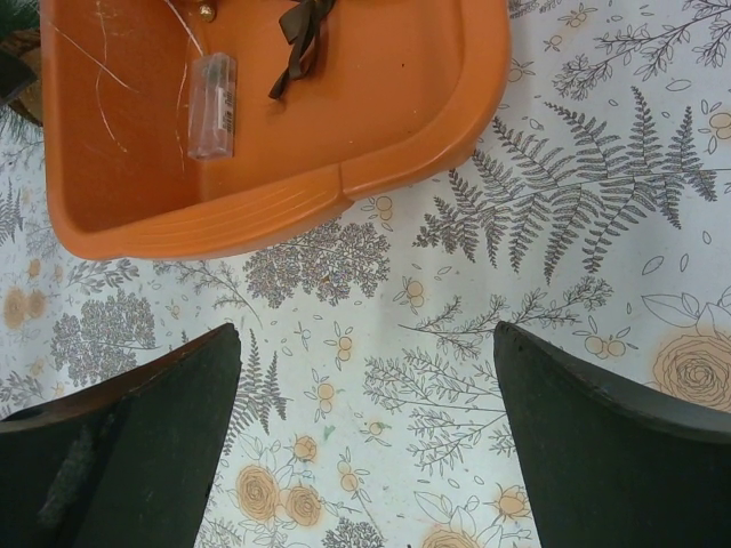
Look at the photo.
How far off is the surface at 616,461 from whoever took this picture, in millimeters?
76
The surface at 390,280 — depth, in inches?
11.4
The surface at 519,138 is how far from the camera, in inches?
10.1
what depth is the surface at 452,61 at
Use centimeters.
27.1
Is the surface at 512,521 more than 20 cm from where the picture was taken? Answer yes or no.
Yes
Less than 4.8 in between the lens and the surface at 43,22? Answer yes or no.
No
